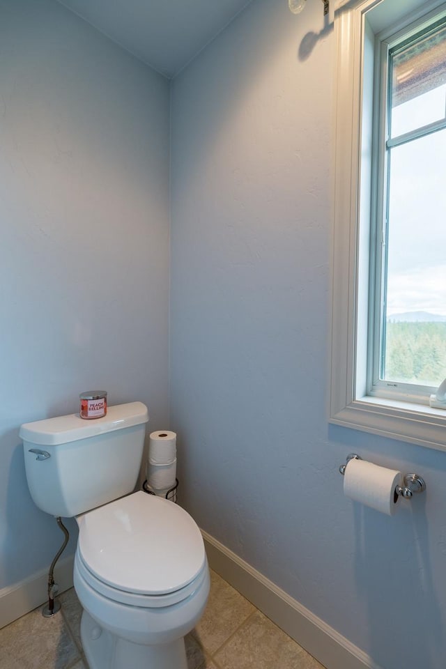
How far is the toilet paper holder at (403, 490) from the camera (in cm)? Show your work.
Opposite edges: (341, 464), (424, 491)
True span ~ 22.5 cm
Span in pixels = sqrt((424 - 341)**2 + (491 - 464)**2) = 87 px
Focal length ~ 310 px
Distance from the camera = focal length * true span / span in pixels = 310 * 22.5 / 87 = 80.2 cm
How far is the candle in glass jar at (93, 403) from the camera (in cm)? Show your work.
Opposite edges: (93, 390), (93, 419)
True span ~ 11.1 cm
Span in pixels = 419 - 390 = 29 px
Distance from the camera = focal length * true span / span in pixels = 310 * 11.1 / 29 = 118.7 cm
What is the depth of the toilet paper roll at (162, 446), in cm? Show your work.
Opposite edges: (162, 430), (162, 465)
True span ~ 15.3 cm
Span in pixels = 465 - 430 = 35 px
Distance from the camera = focal length * true span / span in pixels = 310 * 15.3 / 35 = 135.5 cm
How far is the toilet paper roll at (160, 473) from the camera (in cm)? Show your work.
Opposite edges: (175, 459), (150, 490)
True span ~ 17.6 cm
Span in pixels = sqrt((175 - 150)**2 + (490 - 459)**2) = 40 px
Distance from the camera = focal length * true span / span in pixels = 310 * 17.6 / 40 = 136.4 cm
